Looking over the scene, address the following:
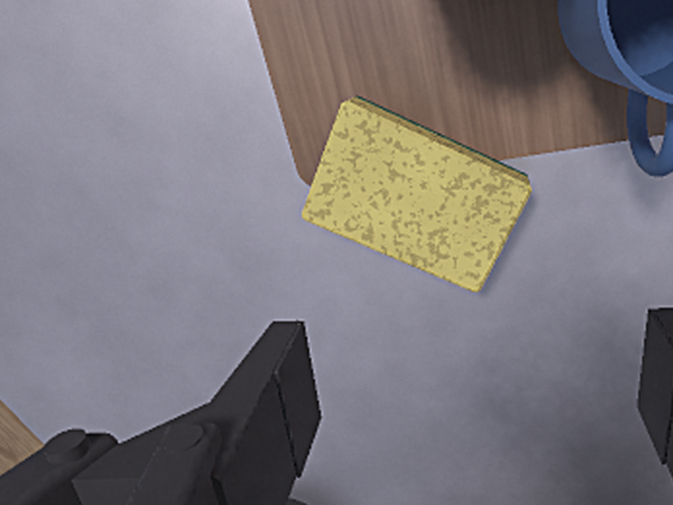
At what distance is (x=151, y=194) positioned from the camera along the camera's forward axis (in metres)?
0.358

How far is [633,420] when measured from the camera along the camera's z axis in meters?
0.335

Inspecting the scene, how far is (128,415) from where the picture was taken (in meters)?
0.433

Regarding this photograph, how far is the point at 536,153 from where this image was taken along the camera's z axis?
0.938 feet

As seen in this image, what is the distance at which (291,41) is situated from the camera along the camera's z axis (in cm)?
30.1

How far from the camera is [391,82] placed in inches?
11.57

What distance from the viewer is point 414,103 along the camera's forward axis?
295 millimetres

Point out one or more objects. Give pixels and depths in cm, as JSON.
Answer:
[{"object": "sponge", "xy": [414, 194], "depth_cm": 28.6}]

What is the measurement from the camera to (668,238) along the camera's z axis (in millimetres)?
283
